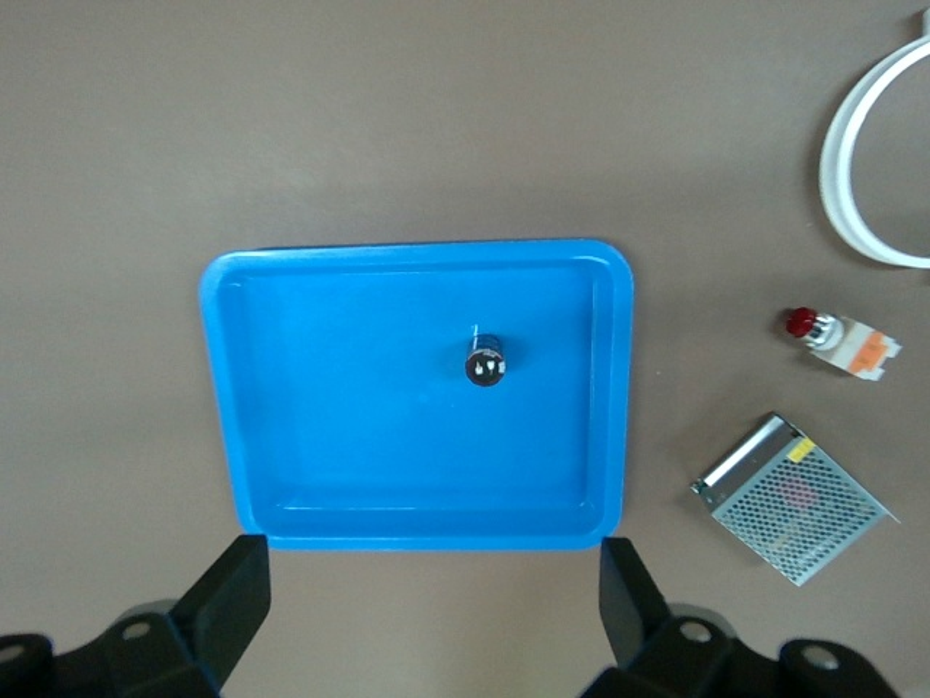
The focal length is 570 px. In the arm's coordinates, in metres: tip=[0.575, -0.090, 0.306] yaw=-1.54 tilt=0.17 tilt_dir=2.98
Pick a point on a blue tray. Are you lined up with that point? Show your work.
Blue tray: pixel (366, 444)
Going straight down, the gripper lands at: (468, 336)
Gap right in the image: about -0.092 m
Gap up in the image: about -0.097 m
Image right, in the arm's axes = (cos(yaw), sin(yaw)) = (cos(-1.54), sin(-1.54)) = (0.031, -1.000)
Image up, in the arm's axes = (-sin(yaw), cos(yaw)) = (1.000, 0.031)
Move = gap right * image right + gap up * image up = -0.092 * (0.031, -1.000) + (-0.097) * (1.000, 0.031) = (-0.100, 0.089) m
Goal = tip + move = (0.575, -0.090) + (-0.100, 0.089) = (0.475, -0.001) m
Length of the move = sqrt((-0.100)^2 + 0.089^2) = 0.134 m
Lined up (within 0.02 m)? 0.134 >= 0.02, so no
